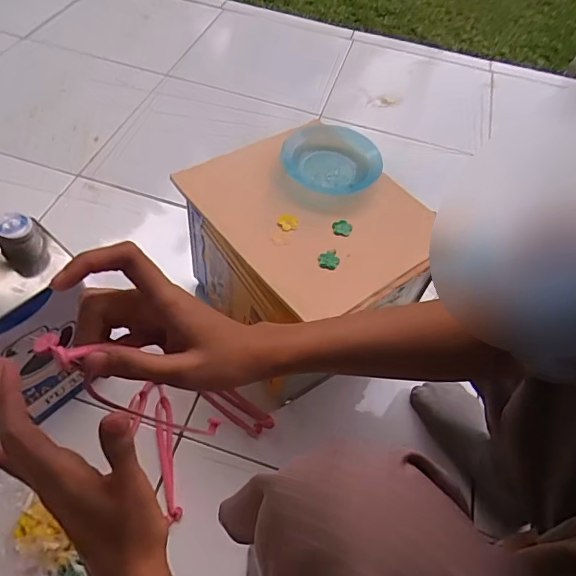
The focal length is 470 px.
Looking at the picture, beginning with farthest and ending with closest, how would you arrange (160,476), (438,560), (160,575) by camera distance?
(160,476)
(160,575)
(438,560)

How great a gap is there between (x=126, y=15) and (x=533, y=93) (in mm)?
1119

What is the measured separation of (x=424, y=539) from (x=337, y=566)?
4.5 cm

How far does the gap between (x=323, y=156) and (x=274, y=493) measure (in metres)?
0.450

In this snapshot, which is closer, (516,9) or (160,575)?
(160,575)

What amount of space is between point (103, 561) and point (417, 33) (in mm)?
2036

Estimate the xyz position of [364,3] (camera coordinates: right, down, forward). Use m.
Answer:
(0.296, -1.108, 1.809)

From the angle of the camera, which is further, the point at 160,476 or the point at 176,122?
the point at 176,122

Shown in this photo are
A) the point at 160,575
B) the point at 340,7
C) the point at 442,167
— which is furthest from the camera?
the point at 340,7

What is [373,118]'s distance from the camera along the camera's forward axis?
106.8cm

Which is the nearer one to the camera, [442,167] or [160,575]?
[160,575]

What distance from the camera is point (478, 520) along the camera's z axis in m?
0.621

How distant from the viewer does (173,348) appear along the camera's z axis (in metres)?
0.264

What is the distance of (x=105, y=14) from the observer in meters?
1.298

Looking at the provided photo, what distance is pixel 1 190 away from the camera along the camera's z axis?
90.8 cm

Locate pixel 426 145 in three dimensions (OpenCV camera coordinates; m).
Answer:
(0.326, -0.337, 1.109)

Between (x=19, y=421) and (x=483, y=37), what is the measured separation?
6.763 ft

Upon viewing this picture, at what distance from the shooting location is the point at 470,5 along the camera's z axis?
1.931 metres

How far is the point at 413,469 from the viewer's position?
0.259 m

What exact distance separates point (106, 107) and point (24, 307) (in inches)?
30.85

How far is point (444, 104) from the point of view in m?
1.118

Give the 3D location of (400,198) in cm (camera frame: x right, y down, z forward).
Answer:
(14.0, -11.2, 59.2)

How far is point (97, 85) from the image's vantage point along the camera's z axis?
1.049 m
